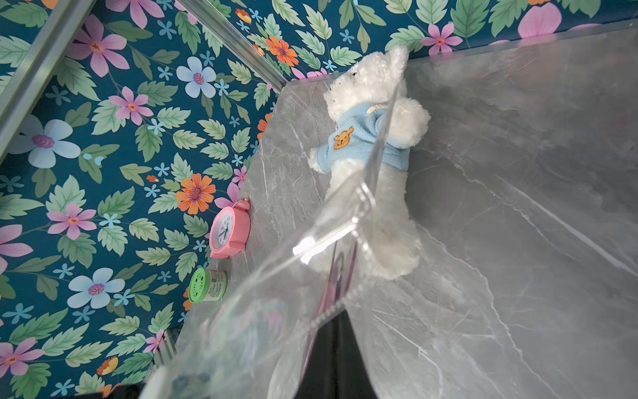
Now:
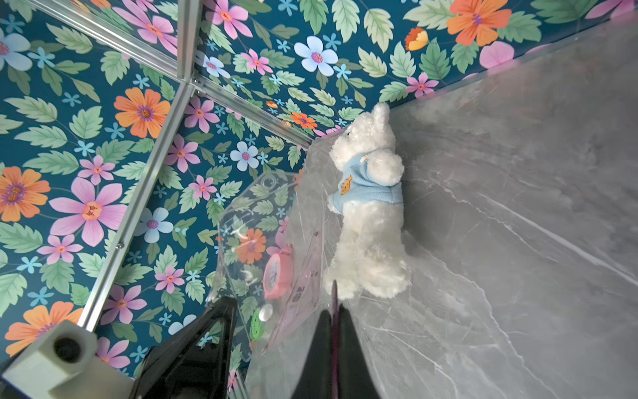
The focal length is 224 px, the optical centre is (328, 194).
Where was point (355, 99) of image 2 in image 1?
[357, 38]
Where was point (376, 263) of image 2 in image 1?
[390, 239]
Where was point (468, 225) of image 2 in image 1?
[477, 208]
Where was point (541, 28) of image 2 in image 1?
[602, 1]
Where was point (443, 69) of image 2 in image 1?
[475, 24]
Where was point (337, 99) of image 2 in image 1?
[334, 32]
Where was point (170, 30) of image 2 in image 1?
out of view
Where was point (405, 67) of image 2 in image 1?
[433, 9]
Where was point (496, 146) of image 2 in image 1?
[524, 127]
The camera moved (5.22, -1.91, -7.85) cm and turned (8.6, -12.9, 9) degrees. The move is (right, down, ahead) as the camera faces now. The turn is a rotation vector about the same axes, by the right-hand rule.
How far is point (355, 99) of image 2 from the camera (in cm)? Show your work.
Same point in image 1: (357, 38)
Lens distortion: small, but non-square pixels can throw off triangulation
Estimated depth ~ 52.7 cm
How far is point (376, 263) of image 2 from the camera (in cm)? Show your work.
Same point in image 1: (390, 239)
Lens distortion: small
Without the rotation = (390, 239) rotated by (-8.6, 12.9, -9) degrees = (463, 266)
Parallax in x = 463 - 376 = 87 px
Pixels from centre = 463 - 328 = 135 px
Depth = (focal length * move right - pixels from centre * move ahead) / parallax = (224 * 5.22 - 135 * (-7.85)) / 87 = (1169.28 - (-1059.75)) / 87 = 2229.03 / 87 = 25.6 cm
